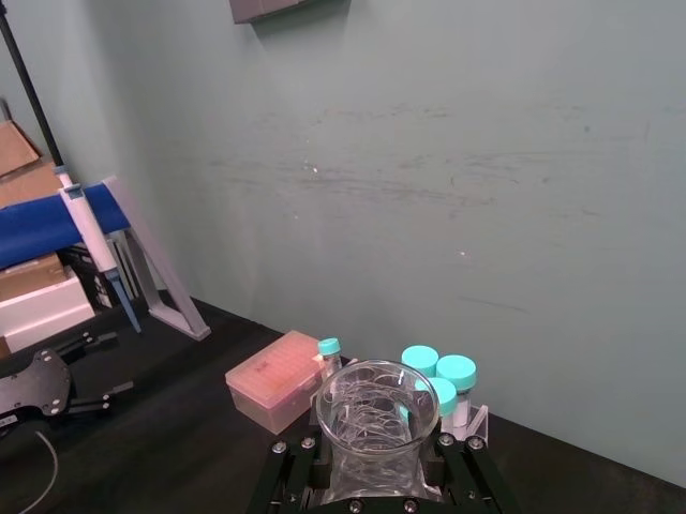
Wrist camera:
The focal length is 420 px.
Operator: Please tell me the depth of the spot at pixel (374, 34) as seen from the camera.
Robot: 26.9 in
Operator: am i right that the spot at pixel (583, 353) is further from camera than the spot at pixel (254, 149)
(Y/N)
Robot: N
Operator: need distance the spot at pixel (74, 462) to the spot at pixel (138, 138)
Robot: 41.5 in
